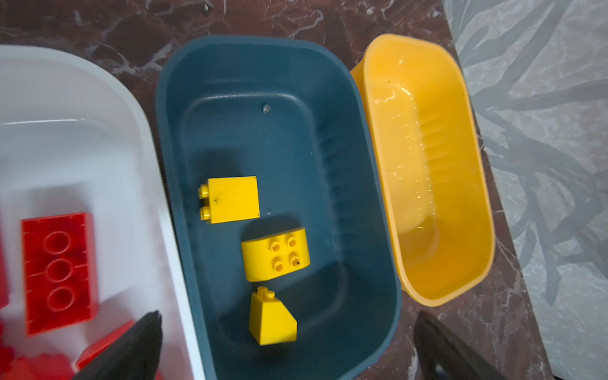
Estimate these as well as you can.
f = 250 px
The dark teal tub located at [338, 153] lies at roughly 255 mm from the camera.
From the lens, pixel [264, 208] is about 241 mm away.
The distance of pixel [264, 208] from the dark teal tub located at [338, 153] is about 88 mm.
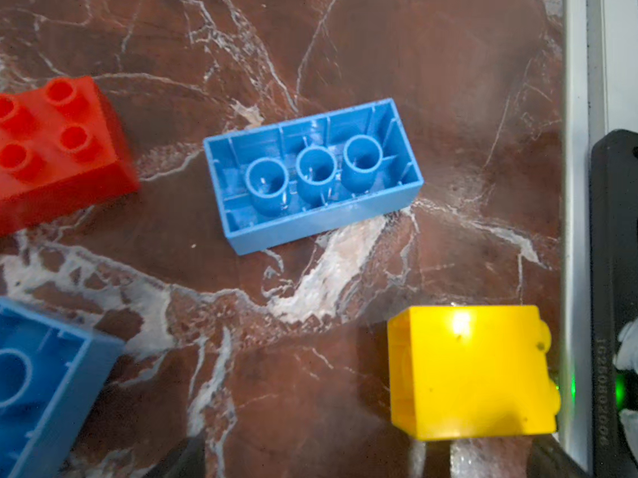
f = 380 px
The yellow brick located at [471, 374] lies at roughly 97 mm from the camera.
From the lens, pixel [180, 288] is about 134 mm away.
The distance of the yellow brick located at [471, 374] from pixel [586, 357] is about 67 mm.
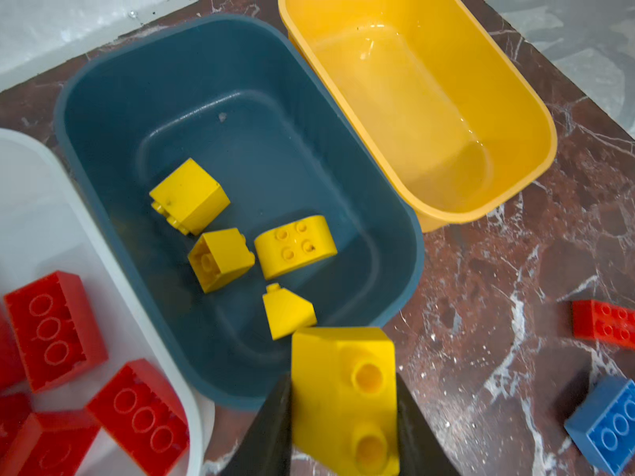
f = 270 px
The yellow lego located at [344, 396] lies at roughly 72 mm from the camera.
From the lens, the teal tub located at [216, 103] is about 257 mm away.
The distance of pixel [385, 331] from the teal tub located at [216, 103] is about 245 mm.
